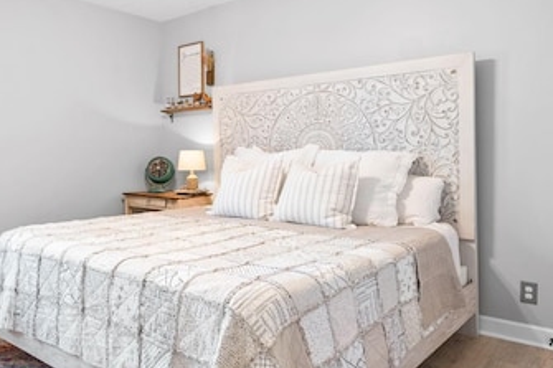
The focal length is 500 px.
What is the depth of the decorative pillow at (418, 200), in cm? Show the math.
Opposite edges: (421, 176), (421, 225)
True size ≈ 29.7 cm
Size in pixels = 225 - 176 = 49 px
Distance from the camera = focal length * true size / size in pixels = 500 * 29.7 / 49 = 303.1 cm
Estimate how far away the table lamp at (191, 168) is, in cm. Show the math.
Opposite edges: (191, 149), (191, 192)
True size ≈ 38.4 cm
Size in pixels = 192 - 149 = 43 px
Distance from the camera = focal length * true size / size in pixels = 500 * 38.4 / 43 = 446.5 cm
